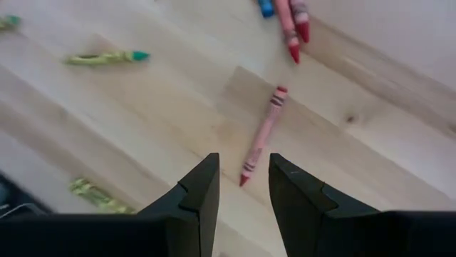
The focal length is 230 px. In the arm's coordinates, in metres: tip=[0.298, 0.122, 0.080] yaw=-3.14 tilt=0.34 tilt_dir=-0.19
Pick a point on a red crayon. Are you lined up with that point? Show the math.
Red crayon: pixel (279, 96)
Where the gripper would land: (275, 121)
Offset right in the picture ≈ 0.002 m
Offset up in the picture ≈ 0.020 m
Picture right, in the arm's axes = (cos(yaw), sin(yaw)) = (cos(-3.14), sin(-3.14)) = (-1.000, -0.002)
Picture up, in the arm's axes = (-sin(yaw), cos(yaw)) = (0.002, -1.000)
Move = offset right × picture right + offset up × picture up = 0.002 × (-1.000, -0.002) + 0.020 × (0.002, -1.000) = (-0.002, -0.020) m
New position = tip + move = (0.298, 0.122) + (-0.002, -0.020) = (0.296, 0.102) m
Distance to move = √((-0.002)² + (-0.020)²) = 0.02010 m
Lined up (within 0.02 m)? 0.02010 ≥ 0.02, so no
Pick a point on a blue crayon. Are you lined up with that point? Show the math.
Blue crayon: pixel (266, 13)
Where the gripper would land: (275, 121)
Offset right in the picture ≈ -0.010 m
Offset up in the picture ≈ 0.078 m
Picture right, in the arm's axes = (cos(yaw), sin(yaw)) = (cos(-3.14), sin(-3.14)) = (-1.000, -0.002)
Picture up, in the arm's axes = (-sin(yaw), cos(yaw)) = (0.002, -1.000)
Move = offset right × picture right + offset up × picture up = -0.010 × (-1.000, -0.002) + 0.078 × (0.002, -1.000) = (0.010, -0.078) m
New position = tip + move = (0.298, 0.122) + (0.010, -0.078) = (0.308, 0.044) m
Distance to move = √(0.010² + (-0.078)²) = 0.079 m
Lined up (within 0.02 m)? 0.079 ≥ 0.02, so no
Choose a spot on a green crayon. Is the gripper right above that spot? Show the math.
Green crayon: pixel (116, 57)
Where the gripper would land: (275, 121)
Offset right in the picture ≈ -0.141 m
Offset up in the picture ≈ 0.048 m
Picture right, in the arm's axes = (cos(yaw), sin(yaw)) = (cos(-3.14), sin(-3.14)) = (-1.000, -0.002)
Picture up, in the arm's axes = (-sin(yaw), cos(yaw)) = (0.002, -1.000)
Move = offset right × picture right + offset up × picture up = -0.141 × (-1.000, -0.002) + 0.048 × (0.002, -1.000) = (0.141, -0.048) m
New position = tip + move = (0.298, 0.122) + (0.141, -0.048) = (0.439, 0.074) m
Distance to move = √(0.141² + (-0.048)²) = 0.149 m
Lined up (within 0.02 m)? 0.149 ≥ 0.02, so no
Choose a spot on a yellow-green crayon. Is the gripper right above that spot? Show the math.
Yellow-green crayon: pixel (11, 22)
Where the gripper would land: (275, 121)
Offset right in the picture ≈ -0.262 m
Offset up in the picture ≈ 0.080 m
Picture right, in the arm's axes = (cos(yaw), sin(yaw)) = (cos(-3.14), sin(-3.14)) = (-1.000, -0.002)
Picture up, in the arm's axes = (-sin(yaw), cos(yaw)) = (0.002, -1.000)
Move = offset right × picture right + offset up × picture up = -0.262 × (-1.000, -0.002) + 0.080 × (0.002, -1.000) = (0.262, -0.079) m
New position = tip + move = (0.298, 0.122) + (0.262, -0.079) = (0.560, 0.043) m
Distance to move = √(0.262² + (-0.079)²) = 0.274 m
Lined up (within 0.02 m)? 0.274 ≥ 0.02, so no
